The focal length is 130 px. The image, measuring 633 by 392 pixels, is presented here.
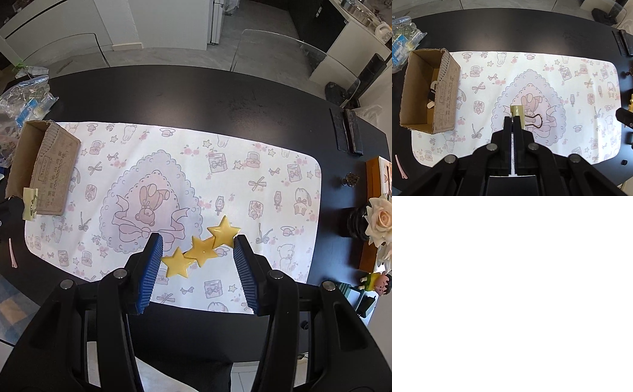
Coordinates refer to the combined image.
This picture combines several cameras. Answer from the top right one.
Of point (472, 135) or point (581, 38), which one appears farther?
point (581, 38)

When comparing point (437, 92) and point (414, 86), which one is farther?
point (414, 86)

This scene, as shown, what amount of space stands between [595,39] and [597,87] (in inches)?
8.50

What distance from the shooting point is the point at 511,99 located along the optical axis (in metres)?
0.401

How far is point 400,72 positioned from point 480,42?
13.73 inches

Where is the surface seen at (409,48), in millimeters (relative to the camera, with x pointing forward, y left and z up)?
(374, 395, 175)

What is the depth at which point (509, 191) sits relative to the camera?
35.9cm

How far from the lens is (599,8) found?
1229 millimetres

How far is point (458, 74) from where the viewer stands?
37.8cm

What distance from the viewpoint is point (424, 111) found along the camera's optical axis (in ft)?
1.138

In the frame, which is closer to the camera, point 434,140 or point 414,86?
point 414,86

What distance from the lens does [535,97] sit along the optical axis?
1.332 feet

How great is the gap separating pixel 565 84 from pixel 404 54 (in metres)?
0.595

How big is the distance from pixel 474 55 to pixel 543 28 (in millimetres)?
272

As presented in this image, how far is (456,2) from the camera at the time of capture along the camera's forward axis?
49.72 inches

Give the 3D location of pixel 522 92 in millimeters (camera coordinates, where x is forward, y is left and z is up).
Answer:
(405, -29, 18)

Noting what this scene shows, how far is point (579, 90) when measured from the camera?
0.419 meters
